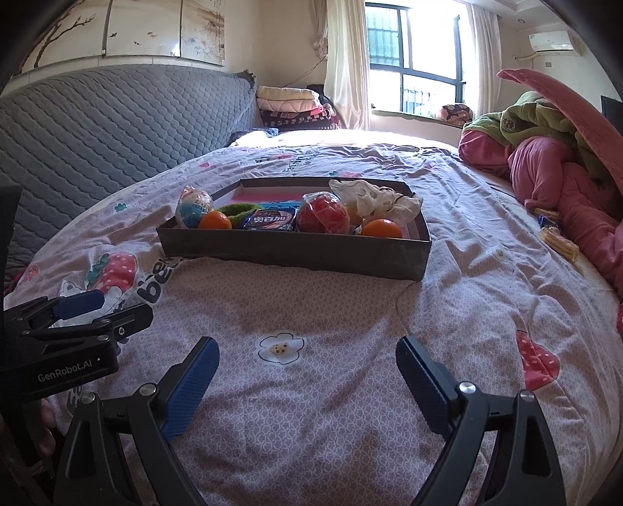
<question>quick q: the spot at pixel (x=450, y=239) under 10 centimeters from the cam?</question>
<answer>no</answer>
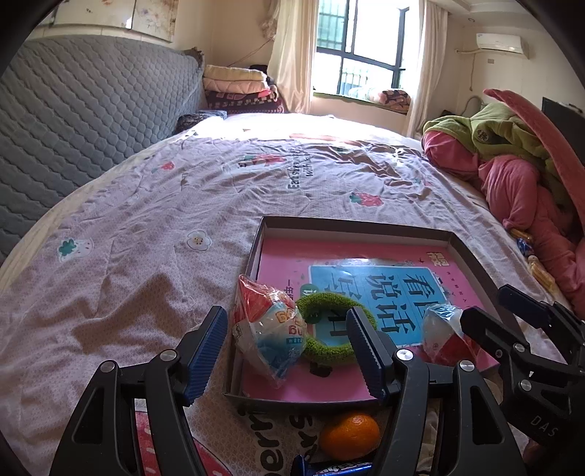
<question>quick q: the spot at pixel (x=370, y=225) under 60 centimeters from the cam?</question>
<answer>yes</answer>
